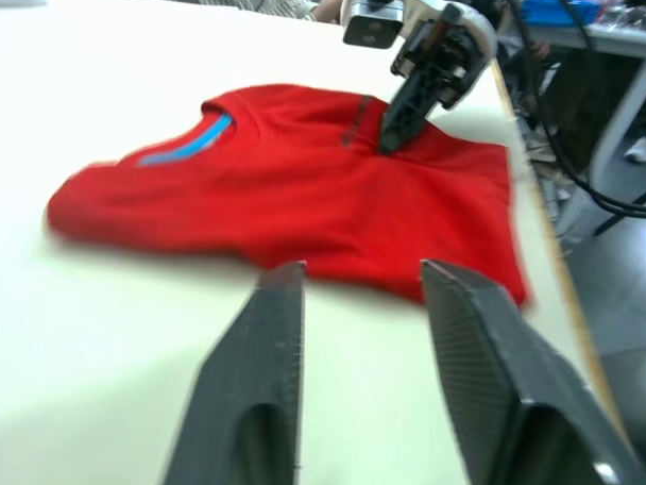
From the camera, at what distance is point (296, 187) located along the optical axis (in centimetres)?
25.1

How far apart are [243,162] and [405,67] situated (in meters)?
0.135

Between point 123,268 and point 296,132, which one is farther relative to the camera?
point 296,132

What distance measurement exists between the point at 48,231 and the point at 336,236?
0.468 ft

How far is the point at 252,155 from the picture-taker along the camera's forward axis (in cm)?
27.5

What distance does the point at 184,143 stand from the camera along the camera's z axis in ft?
0.926

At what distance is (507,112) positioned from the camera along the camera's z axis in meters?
0.407

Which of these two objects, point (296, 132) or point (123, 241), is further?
point (296, 132)

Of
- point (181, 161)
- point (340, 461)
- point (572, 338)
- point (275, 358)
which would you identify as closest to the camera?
point (275, 358)

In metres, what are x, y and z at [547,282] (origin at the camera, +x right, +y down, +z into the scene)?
(0.113, 0.020, 0.210)

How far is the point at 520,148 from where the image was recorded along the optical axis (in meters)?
0.342

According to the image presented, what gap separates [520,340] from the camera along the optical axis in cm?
6.4

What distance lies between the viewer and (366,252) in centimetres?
20.7

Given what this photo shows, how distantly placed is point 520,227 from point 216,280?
177 millimetres

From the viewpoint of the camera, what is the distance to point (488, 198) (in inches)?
10.08

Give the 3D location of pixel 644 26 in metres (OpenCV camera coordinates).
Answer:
(0.819, -0.551, 1.053)

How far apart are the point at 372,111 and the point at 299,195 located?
0.403ft

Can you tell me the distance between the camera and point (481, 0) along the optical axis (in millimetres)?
288

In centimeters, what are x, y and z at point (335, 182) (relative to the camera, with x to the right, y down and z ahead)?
(0.7, -3.7, 25.8)

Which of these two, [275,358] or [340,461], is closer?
[275,358]

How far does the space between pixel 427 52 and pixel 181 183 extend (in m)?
0.188

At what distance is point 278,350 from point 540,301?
176mm

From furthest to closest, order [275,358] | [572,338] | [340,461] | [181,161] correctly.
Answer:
1. [181,161]
2. [572,338]
3. [340,461]
4. [275,358]
